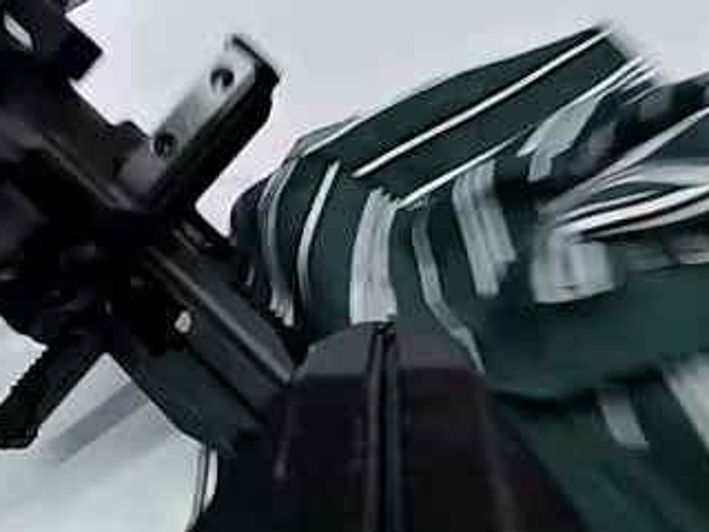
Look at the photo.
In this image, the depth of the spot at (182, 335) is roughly 0.176 meters.
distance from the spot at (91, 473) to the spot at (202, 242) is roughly 0.074 meters
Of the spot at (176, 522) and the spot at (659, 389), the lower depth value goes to the spot at (659, 389).
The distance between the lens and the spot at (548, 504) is 0.063 meters.
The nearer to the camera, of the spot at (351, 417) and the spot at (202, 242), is the spot at (351, 417).
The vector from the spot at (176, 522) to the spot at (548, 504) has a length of 0.138 meters.
